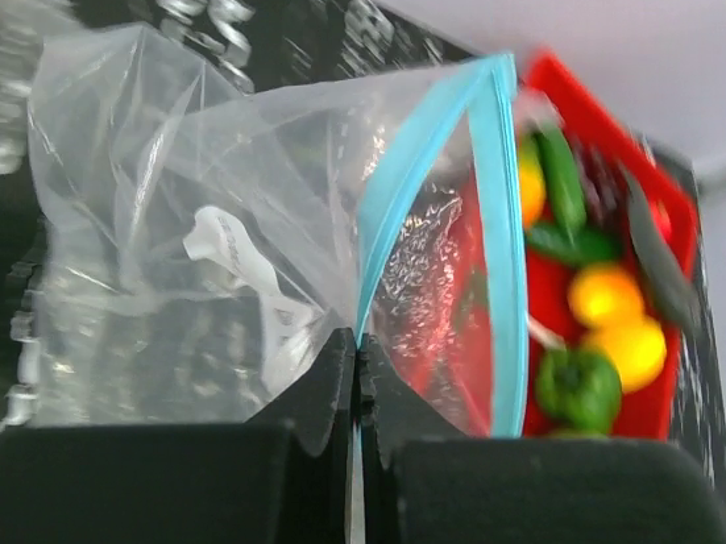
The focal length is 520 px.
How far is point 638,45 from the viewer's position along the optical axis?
562 millimetres

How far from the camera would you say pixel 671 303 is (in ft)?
1.70

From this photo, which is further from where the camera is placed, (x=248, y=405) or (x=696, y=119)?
(x=696, y=119)

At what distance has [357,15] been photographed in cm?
51.0

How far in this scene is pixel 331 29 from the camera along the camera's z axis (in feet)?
1.60

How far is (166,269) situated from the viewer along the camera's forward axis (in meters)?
0.36

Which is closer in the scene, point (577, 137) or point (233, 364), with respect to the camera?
point (233, 364)

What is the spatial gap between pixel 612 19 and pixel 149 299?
0.52m

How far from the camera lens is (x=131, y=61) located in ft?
1.26

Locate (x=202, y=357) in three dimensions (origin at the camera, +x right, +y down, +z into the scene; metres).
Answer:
(-0.112, 0.060, 0.357)

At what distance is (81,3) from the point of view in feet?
1.23

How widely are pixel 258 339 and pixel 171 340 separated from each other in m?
0.06

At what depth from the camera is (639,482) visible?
33mm

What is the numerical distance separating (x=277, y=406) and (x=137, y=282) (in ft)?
0.96

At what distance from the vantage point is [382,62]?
0.51 metres

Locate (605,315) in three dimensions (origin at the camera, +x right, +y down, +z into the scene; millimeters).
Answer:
(250, 45, 526)

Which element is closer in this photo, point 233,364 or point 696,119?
point 233,364

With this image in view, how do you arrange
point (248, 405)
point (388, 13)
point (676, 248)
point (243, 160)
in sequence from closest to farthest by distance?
point (248, 405)
point (243, 160)
point (388, 13)
point (676, 248)

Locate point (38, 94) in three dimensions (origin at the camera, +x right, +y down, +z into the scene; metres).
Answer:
(-0.220, -0.121, 0.347)

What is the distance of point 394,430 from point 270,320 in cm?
30.6

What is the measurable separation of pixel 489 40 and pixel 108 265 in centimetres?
46.3

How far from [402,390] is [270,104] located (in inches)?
14.76

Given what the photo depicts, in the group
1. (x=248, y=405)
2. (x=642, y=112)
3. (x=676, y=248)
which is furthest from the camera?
(x=642, y=112)
